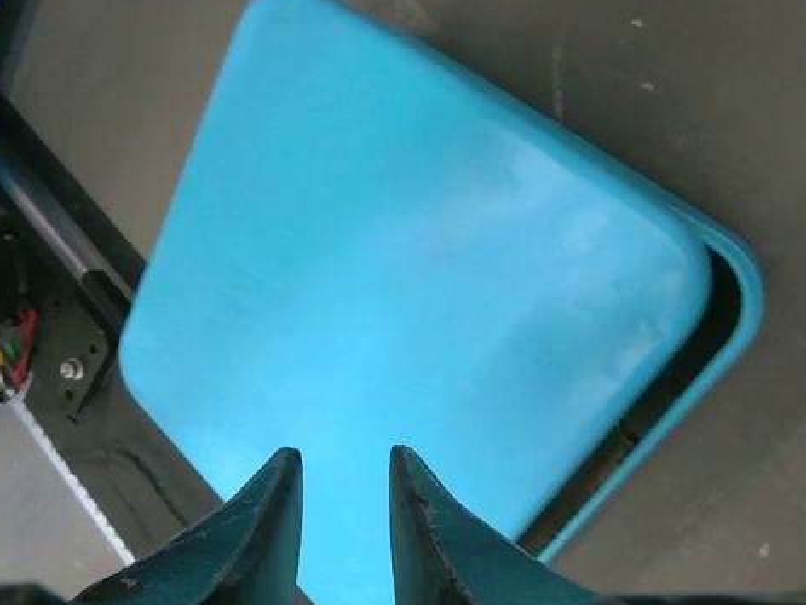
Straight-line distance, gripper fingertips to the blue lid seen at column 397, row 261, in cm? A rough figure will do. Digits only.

8

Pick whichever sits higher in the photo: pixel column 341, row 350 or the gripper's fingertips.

pixel column 341, row 350

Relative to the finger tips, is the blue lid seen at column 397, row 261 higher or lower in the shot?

higher

